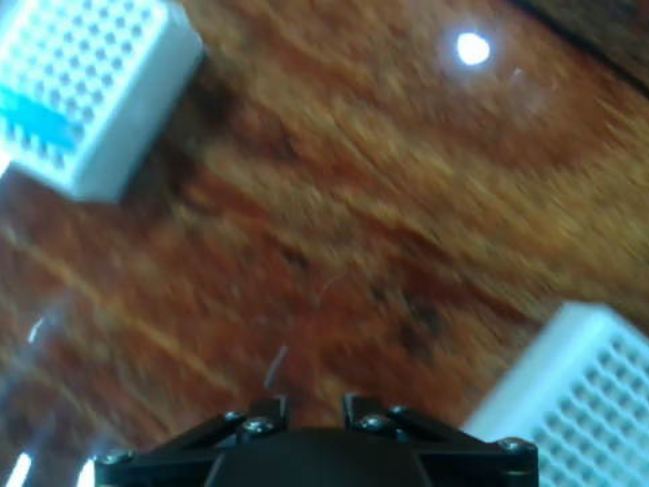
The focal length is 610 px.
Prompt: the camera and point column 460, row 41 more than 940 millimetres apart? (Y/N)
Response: N

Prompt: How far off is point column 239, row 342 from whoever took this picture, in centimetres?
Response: 38 centimetres

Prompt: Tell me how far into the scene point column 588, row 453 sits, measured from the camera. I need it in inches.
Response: 12 inches

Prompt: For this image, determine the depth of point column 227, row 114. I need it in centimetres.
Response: 38 centimetres

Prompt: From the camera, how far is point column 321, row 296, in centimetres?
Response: 38 centimetres

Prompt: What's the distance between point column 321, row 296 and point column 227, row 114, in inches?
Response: 5 inches

